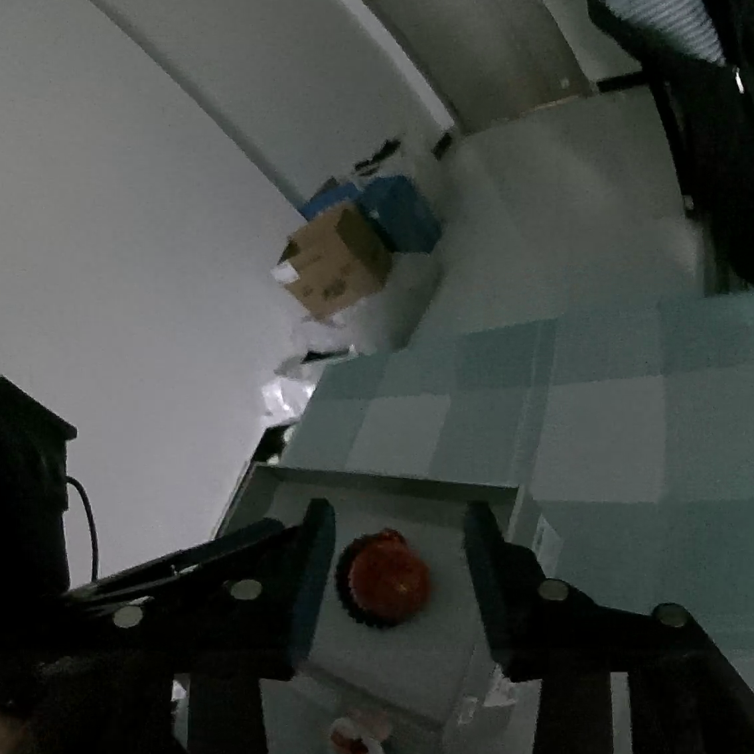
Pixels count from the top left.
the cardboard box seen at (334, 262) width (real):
11.5 inches
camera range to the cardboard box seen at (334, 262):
40.8 inches
